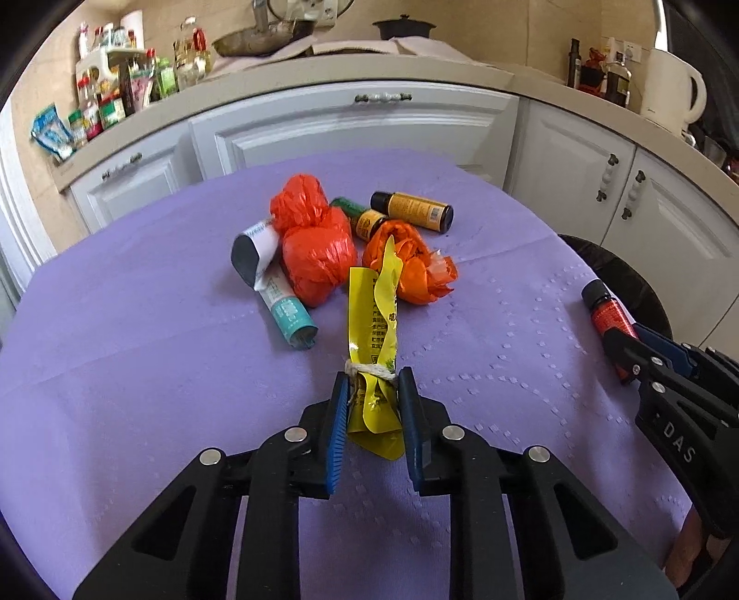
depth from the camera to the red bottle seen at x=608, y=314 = 13 cm
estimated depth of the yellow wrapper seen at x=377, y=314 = 12 cm
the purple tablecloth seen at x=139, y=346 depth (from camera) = 15 cm
